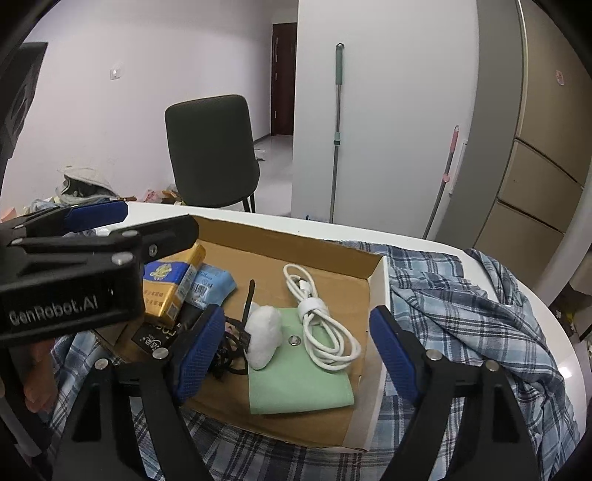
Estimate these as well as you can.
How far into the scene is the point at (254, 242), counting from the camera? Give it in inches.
About 10.2 in
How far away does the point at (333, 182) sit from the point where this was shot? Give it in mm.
About 1276 mm
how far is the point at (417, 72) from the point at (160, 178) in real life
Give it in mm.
About 2098 mm
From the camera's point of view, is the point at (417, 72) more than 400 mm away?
Yes
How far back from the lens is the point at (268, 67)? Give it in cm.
About 292.9 cm
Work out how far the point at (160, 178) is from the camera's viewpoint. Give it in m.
About 1.742 m
